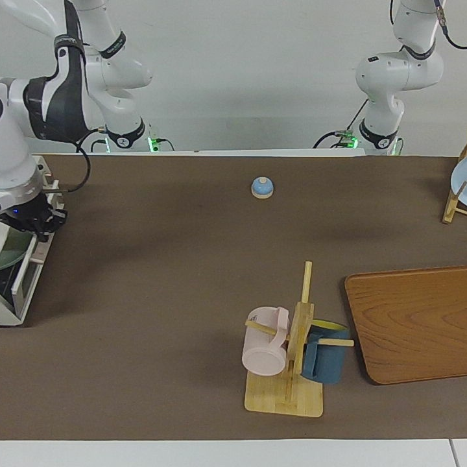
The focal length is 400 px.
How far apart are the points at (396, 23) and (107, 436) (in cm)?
117.9
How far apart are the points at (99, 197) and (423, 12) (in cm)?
97.1
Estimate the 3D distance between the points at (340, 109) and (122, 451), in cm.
162.8
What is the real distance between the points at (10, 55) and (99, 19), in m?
0.879
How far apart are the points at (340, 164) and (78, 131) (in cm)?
80.5
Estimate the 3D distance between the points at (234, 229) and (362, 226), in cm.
35.3
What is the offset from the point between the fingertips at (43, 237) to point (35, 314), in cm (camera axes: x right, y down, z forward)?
-5.9, 18.0, 7.6
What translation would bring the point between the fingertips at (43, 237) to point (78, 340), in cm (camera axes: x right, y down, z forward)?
5.4, 23.1, 4.5
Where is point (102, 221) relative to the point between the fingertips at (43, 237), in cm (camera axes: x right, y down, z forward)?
3.6, -4.2, 23.6
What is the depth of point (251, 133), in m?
1.980
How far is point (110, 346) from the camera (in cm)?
88.9
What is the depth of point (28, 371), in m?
0.854
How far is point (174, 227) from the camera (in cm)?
108.2
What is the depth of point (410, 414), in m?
0.812
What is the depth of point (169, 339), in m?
0.901
